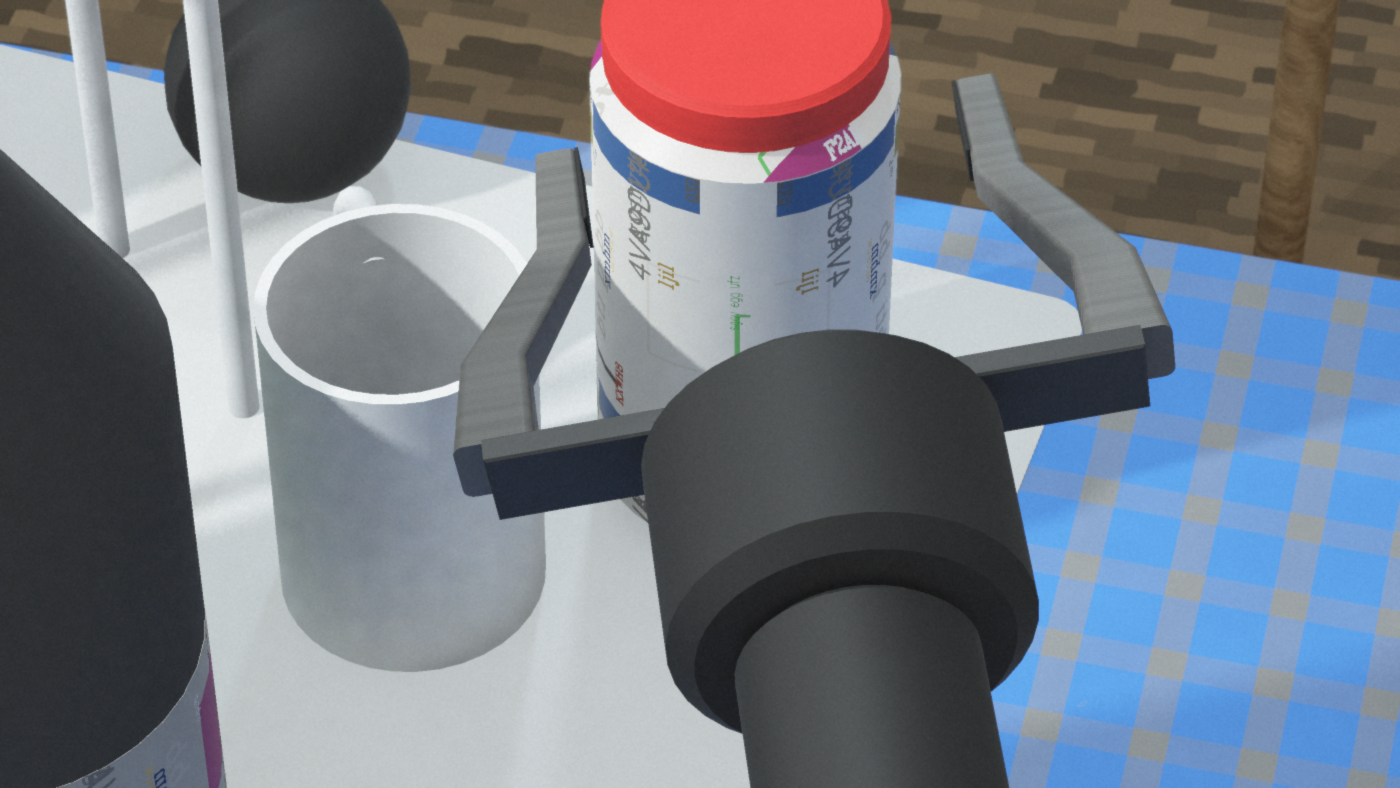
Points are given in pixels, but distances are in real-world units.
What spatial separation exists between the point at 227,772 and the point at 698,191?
18.6 cm

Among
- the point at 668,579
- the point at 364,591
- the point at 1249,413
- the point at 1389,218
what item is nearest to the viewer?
the point at 668,579

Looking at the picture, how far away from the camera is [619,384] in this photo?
1.098 meters

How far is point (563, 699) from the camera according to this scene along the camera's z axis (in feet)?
3.579

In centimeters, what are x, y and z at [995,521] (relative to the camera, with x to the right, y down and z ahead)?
(5.5, 2.4, 81.9)

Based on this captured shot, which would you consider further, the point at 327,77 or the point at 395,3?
the point at 395,3

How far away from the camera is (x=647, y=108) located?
1.024 meters

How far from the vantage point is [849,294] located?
41.95 inches

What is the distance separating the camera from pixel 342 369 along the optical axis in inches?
43.46

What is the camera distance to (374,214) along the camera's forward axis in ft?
3.514

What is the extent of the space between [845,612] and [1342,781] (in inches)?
11.97

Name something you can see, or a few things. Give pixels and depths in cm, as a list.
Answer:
- ball (300, 93): 116.6 cm

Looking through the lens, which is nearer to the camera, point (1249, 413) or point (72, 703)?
point (72, 703)

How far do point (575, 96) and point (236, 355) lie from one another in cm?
146.6

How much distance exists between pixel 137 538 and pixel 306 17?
0.346 meters

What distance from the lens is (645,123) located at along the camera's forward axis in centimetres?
102.8

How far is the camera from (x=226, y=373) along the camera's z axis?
114.7cm

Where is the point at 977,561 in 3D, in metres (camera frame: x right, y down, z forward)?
(0.051, 0.031, 0.813)
